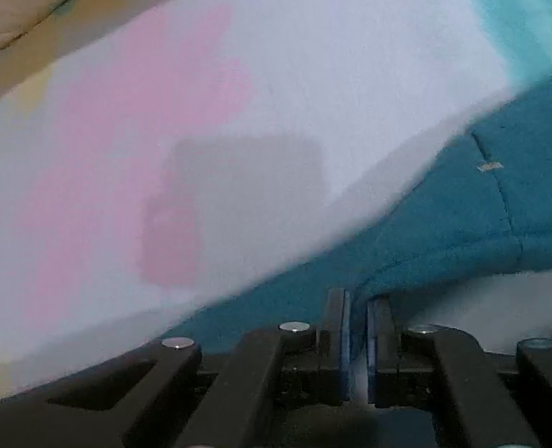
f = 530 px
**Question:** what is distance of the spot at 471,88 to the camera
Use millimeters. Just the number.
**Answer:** 305

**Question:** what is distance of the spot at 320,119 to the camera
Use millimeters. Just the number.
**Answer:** 343

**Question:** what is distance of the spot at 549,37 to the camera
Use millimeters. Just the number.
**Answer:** 295

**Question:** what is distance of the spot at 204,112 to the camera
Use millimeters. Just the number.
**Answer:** 391

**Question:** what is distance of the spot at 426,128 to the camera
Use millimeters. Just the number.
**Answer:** 307

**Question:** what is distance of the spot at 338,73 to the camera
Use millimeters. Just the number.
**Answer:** 354

